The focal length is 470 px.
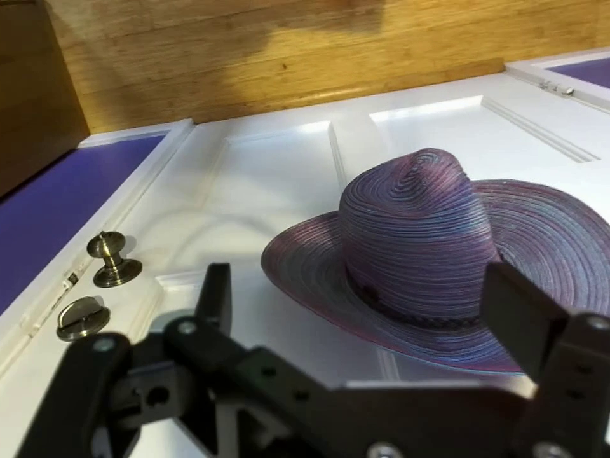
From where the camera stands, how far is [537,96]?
1.22 metres

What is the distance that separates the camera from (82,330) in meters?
0.52

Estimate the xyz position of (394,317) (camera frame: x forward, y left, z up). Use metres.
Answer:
(0.443, -0.083, -0.083)

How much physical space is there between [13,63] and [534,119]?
126.3 centimetres

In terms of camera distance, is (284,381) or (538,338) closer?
(284,381)

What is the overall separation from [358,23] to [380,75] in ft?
0.58

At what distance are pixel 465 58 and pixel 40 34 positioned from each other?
51.19 inches

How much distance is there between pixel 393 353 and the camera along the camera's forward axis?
44.9 cm

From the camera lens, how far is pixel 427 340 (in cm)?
41.1

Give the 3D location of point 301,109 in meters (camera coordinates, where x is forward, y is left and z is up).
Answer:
(1.540, 0.014, 0.392)

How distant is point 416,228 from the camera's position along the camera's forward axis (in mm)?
414

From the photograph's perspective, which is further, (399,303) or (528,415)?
(399,303)

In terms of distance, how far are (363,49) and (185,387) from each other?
1.54 meters

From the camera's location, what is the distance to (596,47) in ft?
5.03

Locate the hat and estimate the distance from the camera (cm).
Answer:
(419, 241), 41.3 cm

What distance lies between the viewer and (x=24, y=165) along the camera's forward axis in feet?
3.71

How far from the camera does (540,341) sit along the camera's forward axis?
13.3 centimetres

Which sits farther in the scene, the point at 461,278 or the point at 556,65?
the point at 556,65
